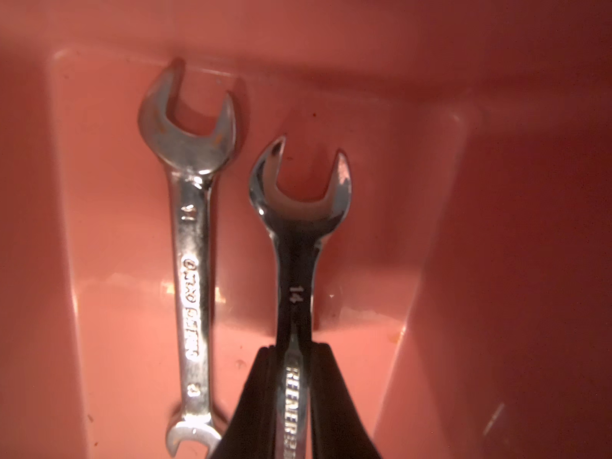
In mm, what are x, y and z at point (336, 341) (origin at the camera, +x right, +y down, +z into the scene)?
(12, 44, 111)

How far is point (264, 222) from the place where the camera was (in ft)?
0.27

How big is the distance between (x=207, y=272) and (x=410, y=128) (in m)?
0.08

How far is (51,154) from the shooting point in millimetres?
71

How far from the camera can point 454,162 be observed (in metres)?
0.09

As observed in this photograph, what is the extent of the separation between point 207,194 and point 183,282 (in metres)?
0.03

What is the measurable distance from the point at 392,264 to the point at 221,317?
0.07 m

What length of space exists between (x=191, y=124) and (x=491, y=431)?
0.401 ft

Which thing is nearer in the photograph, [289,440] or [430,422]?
[289,440]

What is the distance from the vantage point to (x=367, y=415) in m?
0.12

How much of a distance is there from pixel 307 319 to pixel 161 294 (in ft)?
0.18

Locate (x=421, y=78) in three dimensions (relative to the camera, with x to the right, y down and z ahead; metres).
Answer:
(0.035, -0.044, 0.082)

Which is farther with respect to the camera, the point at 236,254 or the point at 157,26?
the point at 236,254

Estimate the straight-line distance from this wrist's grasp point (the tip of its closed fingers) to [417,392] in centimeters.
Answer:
5.3

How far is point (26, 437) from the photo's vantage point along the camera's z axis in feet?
0.27

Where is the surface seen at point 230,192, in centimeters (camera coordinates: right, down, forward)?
(-2.6, -1.2, 8.6)

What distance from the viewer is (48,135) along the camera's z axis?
69 millimetres

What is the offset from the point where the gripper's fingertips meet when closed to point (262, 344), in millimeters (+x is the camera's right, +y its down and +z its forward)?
(-9, -4, 11)

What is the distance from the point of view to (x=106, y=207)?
80 millimetres

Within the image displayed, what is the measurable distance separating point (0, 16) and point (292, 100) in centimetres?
7.4

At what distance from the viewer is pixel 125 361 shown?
100 mm

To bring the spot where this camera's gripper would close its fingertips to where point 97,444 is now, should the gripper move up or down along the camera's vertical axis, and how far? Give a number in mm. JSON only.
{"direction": "down", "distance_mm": 44}

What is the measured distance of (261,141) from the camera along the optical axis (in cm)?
8.2

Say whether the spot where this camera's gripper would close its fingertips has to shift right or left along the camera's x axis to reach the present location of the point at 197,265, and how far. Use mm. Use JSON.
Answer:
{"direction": "left", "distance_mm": 29}

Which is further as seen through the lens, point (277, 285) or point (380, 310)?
point (380, 310)
